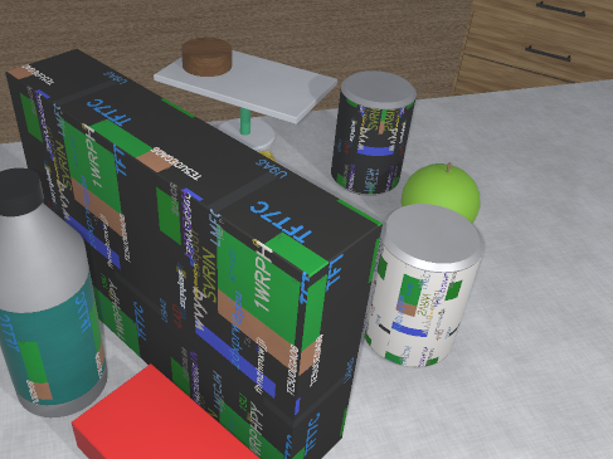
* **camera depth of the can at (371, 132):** 0.63m
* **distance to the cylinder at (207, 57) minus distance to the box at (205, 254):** 0.33m
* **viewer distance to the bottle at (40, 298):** 0.38m
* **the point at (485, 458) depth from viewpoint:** 0.46m
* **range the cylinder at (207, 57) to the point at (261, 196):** 0.39m
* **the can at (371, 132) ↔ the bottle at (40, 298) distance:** 0.36m
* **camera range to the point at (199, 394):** 0.45m
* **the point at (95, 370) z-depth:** 0.45m
